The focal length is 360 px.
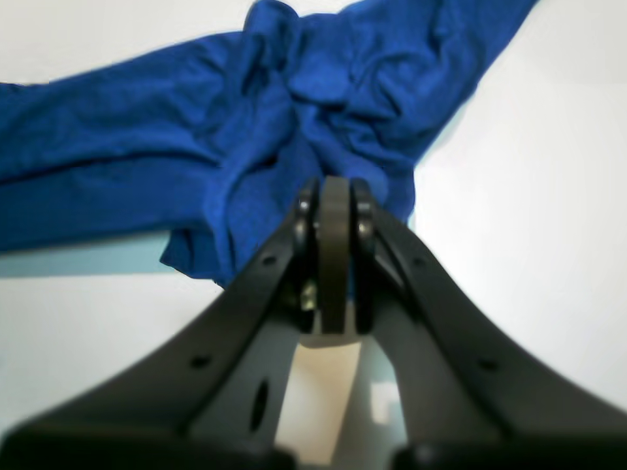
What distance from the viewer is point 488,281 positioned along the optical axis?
0.771 feet

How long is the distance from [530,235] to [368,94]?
0.491 feet

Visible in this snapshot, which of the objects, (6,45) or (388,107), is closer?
(388,107)

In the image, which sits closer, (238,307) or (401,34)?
(238,307)

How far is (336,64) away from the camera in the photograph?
0.876 feet

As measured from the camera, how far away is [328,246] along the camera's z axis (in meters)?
0.093

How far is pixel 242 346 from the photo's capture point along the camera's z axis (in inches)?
2.45

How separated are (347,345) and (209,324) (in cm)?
19.2

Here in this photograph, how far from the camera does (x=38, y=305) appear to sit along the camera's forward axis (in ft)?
1.003

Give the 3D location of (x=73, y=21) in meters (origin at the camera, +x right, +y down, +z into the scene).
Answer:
(-0.235, -0.210, 0.370)

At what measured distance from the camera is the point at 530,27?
26.2 centimetres

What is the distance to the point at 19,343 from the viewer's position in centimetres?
30.4

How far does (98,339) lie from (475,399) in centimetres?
31.1

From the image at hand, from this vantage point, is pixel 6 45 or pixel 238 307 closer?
pixel 238 307

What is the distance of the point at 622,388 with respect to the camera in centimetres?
20.5

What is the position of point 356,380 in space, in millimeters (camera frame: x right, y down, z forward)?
(29, 99, 240)

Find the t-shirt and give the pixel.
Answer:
[119,150]

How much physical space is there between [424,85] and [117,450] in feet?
0.874
